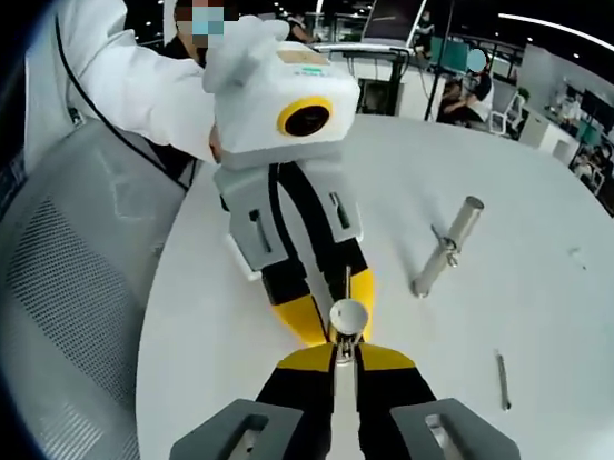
1. Please tell me the depth of the surface at 140,293 as seen from the camera. In cm, please.
about 20.3 cm
2. What's the range from the camera to the surface at 398,176 (cm)?
about 30.8 cm
3. What distance is the surface at 426,289 from the camera at (cm)?
about 17.0 cm
